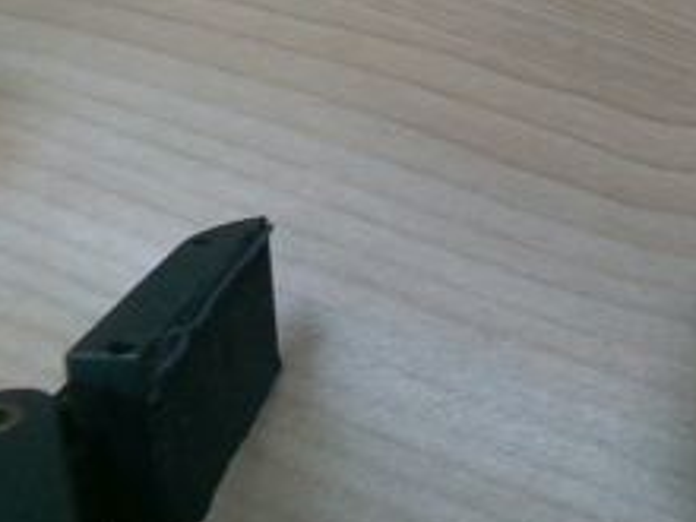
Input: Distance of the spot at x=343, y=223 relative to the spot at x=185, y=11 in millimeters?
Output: Looks like 59 millimetres.
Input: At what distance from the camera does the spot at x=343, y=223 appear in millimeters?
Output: The spot at x=343, y=223 sits about 117 millimetres away.
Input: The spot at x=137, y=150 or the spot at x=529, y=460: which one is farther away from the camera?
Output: The spot at x=137, y=150 is deeper.
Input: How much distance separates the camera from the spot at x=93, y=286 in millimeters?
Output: Around 119 millimetres.
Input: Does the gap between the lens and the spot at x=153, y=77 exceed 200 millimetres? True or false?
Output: False
